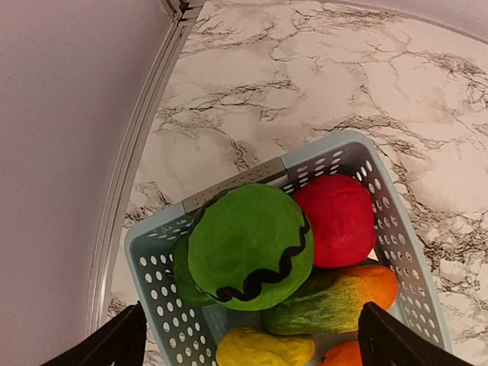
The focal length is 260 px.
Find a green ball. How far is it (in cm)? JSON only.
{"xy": [252, 239], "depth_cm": 12.7}
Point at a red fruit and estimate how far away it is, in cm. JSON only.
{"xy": [336, 203], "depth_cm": 17.4}
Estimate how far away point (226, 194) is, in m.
0.15
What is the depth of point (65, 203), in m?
0.28
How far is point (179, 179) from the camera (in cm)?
28.6
